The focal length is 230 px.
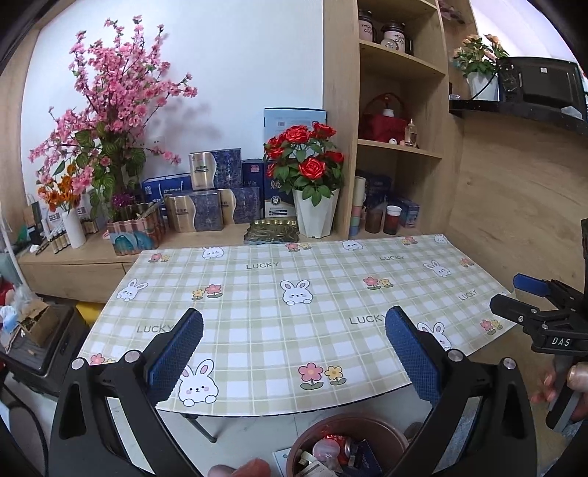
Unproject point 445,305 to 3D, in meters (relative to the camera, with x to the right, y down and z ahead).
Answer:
(0.400, 0.161, 0.477)

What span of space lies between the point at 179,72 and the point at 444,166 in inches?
50.05

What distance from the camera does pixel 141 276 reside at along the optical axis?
56.2cm

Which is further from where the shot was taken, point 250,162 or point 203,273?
point 250,162

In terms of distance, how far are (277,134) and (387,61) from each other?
1.931 feet

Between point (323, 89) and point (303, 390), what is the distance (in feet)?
3.690

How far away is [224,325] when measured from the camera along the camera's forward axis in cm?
43.7

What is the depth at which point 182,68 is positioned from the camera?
73.2 centimetres

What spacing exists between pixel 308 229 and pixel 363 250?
22.9cm

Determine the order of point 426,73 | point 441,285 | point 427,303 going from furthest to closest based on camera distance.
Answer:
point 426,73 → point 441,285 → point 427,303

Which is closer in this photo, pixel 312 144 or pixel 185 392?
pixel 185 392

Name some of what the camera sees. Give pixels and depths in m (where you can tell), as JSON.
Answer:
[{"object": "wooden wall", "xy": [515, 206]}, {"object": "checked bunny tablecloth", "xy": [294, 257], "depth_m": 0.690}, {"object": "reddish-brown bin", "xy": [349, 418], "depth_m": 0.382}, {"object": "black case", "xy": [39, 352]}, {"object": "low sideboard", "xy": [74, 253]}]

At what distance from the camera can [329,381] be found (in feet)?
1.078

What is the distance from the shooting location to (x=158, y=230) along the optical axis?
2.670 ft

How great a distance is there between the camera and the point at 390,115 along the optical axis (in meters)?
0.853

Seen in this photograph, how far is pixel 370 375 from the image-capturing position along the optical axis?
33.4cm

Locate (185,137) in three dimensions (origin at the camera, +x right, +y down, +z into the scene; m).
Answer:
(-0.512, -0.509, 0.906)

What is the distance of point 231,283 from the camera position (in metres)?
0.565
